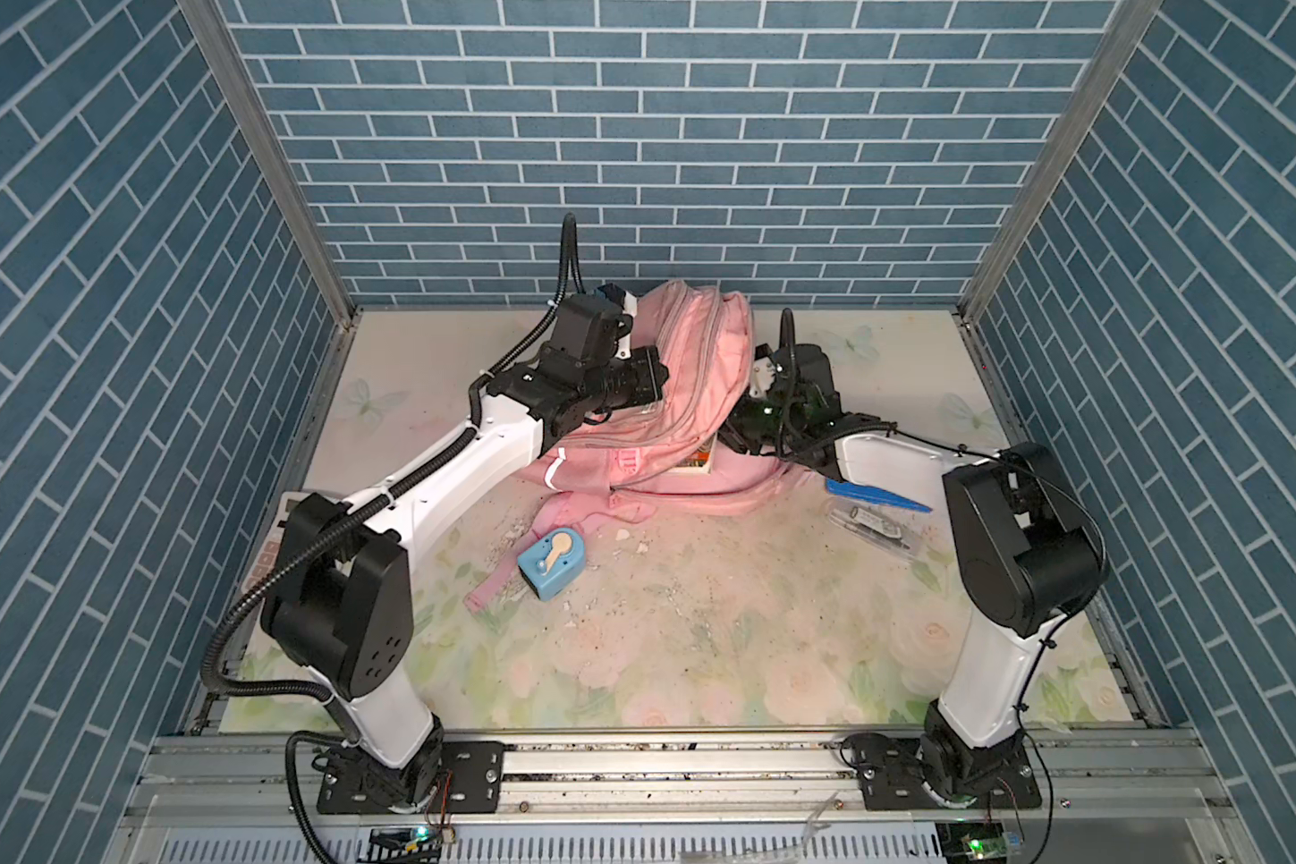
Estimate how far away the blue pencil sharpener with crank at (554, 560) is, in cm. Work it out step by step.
Edge pixels: (526, 581), (582, 539)
Real size ≈ 8.8 cm
Size in the image = √((582 - 526)² + (581 - 539)²) = 70 px
Focal length ≈ 660 px
Depth = focal length × real size / size in the image = 660 × 8.8 / 70 = 83.0 cm
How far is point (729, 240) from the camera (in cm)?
115.0
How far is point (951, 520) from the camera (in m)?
0.545
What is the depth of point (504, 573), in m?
0.908
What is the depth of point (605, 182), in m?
1.064
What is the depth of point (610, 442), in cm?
90.4
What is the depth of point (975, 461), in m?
0.554
